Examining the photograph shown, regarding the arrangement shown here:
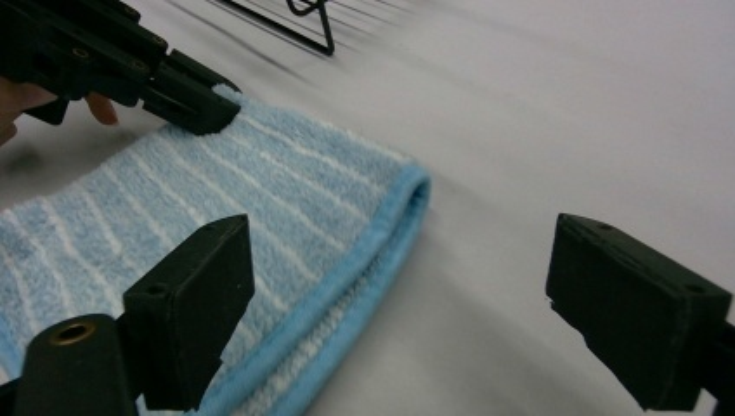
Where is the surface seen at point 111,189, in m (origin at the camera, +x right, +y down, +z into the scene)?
(-0.111, -0.008, 0.164)

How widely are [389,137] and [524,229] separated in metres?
0.079

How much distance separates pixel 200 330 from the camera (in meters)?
0.070

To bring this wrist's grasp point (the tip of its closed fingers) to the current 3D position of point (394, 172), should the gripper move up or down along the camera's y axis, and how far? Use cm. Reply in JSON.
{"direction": "up", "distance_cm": 1.9}

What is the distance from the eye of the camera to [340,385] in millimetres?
128

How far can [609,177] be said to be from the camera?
0.162m

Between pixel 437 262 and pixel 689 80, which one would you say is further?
pixel 689 80

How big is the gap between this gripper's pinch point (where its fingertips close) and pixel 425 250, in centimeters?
4.5

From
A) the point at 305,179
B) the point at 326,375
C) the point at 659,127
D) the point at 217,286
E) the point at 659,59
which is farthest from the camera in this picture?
the point at 659,59

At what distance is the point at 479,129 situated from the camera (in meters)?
0.188

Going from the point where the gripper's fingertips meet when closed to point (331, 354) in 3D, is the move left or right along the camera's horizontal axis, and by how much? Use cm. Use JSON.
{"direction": "left", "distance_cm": 2.0}

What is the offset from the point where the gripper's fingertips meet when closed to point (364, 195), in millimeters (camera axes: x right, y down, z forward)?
(-10, -11, 24)

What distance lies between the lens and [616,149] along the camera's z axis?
0.171m

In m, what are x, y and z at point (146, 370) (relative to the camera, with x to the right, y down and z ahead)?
(-0.038, 0.028, 0.064)

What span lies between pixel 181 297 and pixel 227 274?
0.017m

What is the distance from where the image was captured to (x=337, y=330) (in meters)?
0.124

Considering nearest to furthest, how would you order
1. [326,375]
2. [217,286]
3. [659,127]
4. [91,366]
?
[91,366], [217,286], [326,375], [659,127]

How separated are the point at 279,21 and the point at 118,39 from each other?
0.126 meters

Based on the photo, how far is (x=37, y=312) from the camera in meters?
0.134

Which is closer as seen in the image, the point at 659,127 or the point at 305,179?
the point at 305,179

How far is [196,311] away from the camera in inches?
2.69

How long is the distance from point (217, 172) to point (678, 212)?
0.624 feet

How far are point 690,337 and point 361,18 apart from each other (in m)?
0.260

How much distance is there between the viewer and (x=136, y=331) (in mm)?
63

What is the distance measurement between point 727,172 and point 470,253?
0.114 meters

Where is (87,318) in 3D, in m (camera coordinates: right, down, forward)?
(-0.046, 0.018, 0.062)
